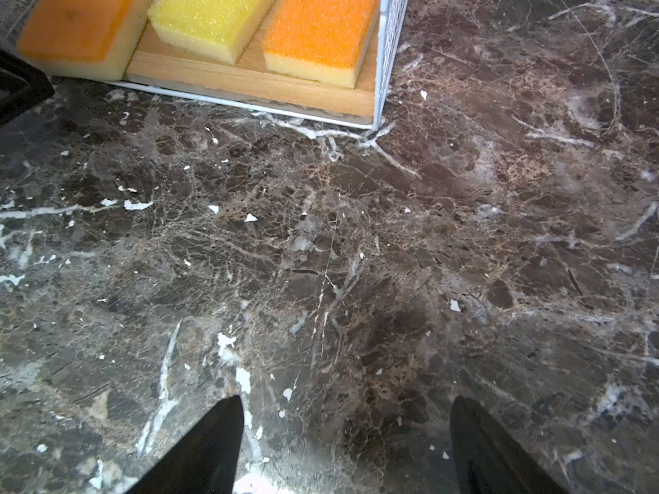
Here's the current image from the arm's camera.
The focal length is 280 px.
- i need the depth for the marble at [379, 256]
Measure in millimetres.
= 187
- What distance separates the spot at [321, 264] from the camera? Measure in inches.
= 7.4
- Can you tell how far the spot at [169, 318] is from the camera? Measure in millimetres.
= 186
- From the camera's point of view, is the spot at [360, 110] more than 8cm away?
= yes
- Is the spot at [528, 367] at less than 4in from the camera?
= no
